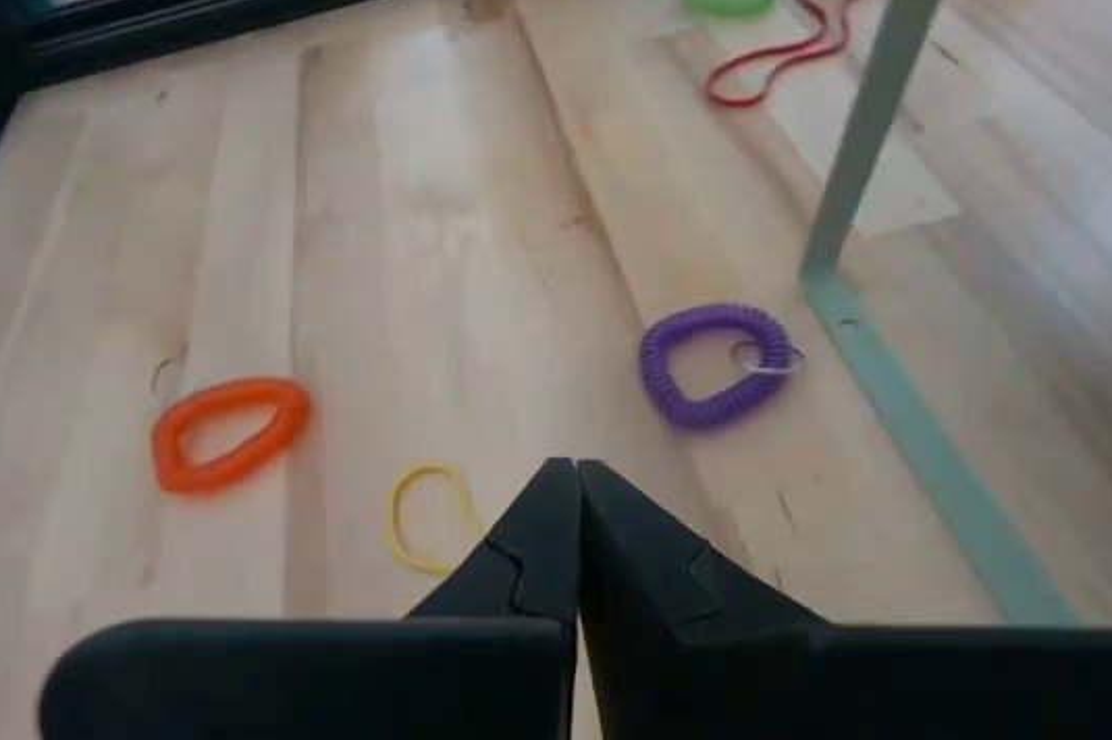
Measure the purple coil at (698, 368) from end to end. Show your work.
Physical size ≈ 5.3 cm
Endpoints: (649, 393), (783, 326)
Size in the image = sqrt((783 - 649)^2 + (393 - 326)^2) = 150 px
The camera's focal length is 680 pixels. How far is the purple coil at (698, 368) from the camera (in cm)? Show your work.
Distance = focal length * physical size / size in the image = 680 * 5.3 / 150 = 24.0 cm
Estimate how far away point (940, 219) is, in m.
0.262
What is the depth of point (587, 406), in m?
0.238
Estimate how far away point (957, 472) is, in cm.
20.3
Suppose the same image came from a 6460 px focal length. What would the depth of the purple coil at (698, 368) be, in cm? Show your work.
Distance = focal length * physical size / size in the image = 6460 * 5.3 / 150 = 228.3 cm
